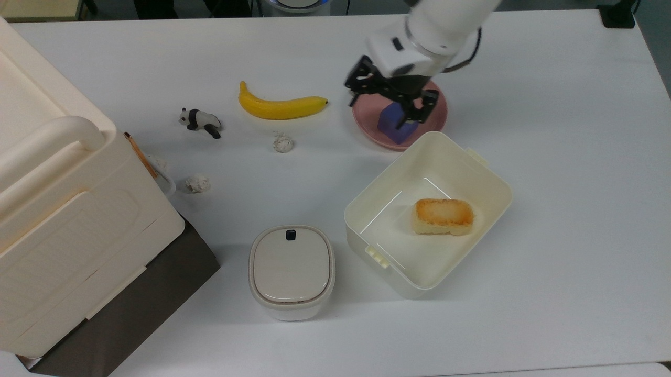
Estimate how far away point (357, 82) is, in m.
0.78
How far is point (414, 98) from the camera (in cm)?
75.0
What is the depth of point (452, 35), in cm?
59.4
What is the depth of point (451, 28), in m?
0.58
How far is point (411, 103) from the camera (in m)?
0.78
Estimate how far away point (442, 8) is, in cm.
56.4
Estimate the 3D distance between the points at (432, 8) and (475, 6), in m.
0.05
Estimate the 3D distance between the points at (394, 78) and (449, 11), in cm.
15.0
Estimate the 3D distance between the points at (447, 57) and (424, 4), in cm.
8.1
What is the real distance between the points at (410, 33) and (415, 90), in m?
0.10
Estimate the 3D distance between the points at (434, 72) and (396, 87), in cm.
6.7
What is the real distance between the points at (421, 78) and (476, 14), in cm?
13.7
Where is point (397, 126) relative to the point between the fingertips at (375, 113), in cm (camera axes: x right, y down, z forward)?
3.8, 2.3, -0.6
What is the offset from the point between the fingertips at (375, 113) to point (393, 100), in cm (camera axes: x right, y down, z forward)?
2.4, -1.3, -6.0
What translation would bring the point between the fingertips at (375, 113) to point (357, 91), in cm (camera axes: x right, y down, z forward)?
-3.4, -2.9, -5.3
